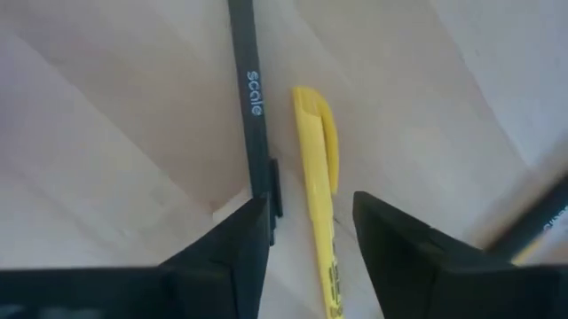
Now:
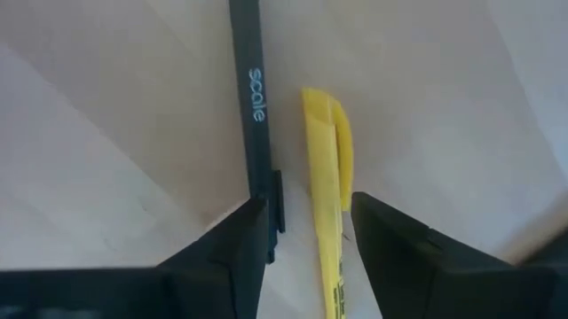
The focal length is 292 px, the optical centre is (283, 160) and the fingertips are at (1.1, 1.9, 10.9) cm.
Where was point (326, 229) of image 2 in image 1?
[319, 214]
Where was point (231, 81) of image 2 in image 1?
[231, 81]
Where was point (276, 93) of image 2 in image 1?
[271, 91]
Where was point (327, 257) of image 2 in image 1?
[322, 239]
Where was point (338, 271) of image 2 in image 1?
[332, 251]
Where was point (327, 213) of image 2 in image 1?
[319, 199]
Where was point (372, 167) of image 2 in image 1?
[357, 156]
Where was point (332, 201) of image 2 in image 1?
[323, 188]
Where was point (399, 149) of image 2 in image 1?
[379, 138]
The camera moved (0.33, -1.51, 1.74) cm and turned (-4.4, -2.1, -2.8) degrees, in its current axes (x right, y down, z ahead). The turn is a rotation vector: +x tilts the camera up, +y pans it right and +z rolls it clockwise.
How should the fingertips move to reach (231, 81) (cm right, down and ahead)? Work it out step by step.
In image 1: (231, 81)
Lens distortion: small
With the camera's turn undone = (231, 81) rotated by (4.4, 2.1, 2.8) degrees = (245, 55)
Parallax in y = 55 − 81 = -26 px
Pixels from centre = 55 − 160 = -105 px
Depth = (focal length × move down − pixels from centre × move ahead) / parallax = (292 × (-1.51) − (-105) × 1.74) / (-26) = (-440.92 − (-182.7)) / (-26) = -258.22 / (-26) = 9.9 cm
Right of the camera = (x − centre x) × depth / focal length = (231 − 283) × 9.9 / 292 = -1.8 cm
Down from the camera = (y − centre y) × depth / focal length = (81 − 160) × 9.9 / 292 = -2.7 cm
Offset = (right, down, depth) − fingertips = (-1.8, -2.7, 9.9) − (1.1, 1.9, 10.9) = (-2.9, -4.6, -1.0) cm
Would closing now pinch that exact spot? no
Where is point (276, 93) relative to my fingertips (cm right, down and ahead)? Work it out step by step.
In image 1: (271, 91)
Lens distortion: small
With the camera's turn undone = (271, 91) rotated by (4.4, 2.1, 2.8) degrees = (286, 67)
Parallax in y = 67 − 93 = -26 px
Pixels from centre = 67 − 160 = -93 px
Depth = (focal length × move down − pixels from centre × move ahead) / parallax = (292 × (-1.51) − (-93) × 1.74) / (-26) = (-440.92 − (-161.82)) / (-26) = -279.1 / (-26) = 10.7 cm
Right of the camera = (x − centre x) × depth / focal length = (276 − 283) × 10.7 / 292 = -0.3 cm
Down from the camera = (y − centre y) × depth / focal length = (93 − 160) × 10.7 / 292 = -2.5 cm
Offset = (right, down, depth) − fingertips = (-0.3, -2.5, 10.7) − (1.1, 1.9, 10.9) = (-1.4, -4.4, -0.2) cm
Would closing now pinch that exact spot? no
